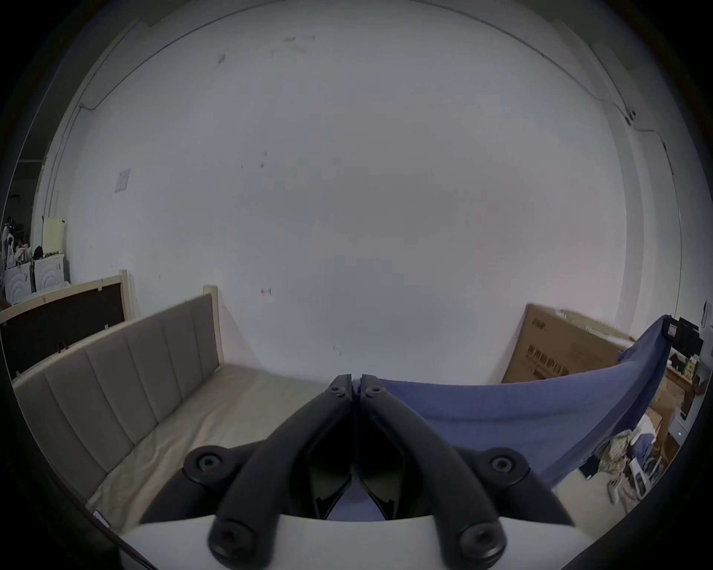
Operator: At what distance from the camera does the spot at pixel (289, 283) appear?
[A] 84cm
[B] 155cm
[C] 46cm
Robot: A
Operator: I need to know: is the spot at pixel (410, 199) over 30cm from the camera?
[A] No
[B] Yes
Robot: B
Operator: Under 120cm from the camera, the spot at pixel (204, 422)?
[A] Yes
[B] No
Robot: A
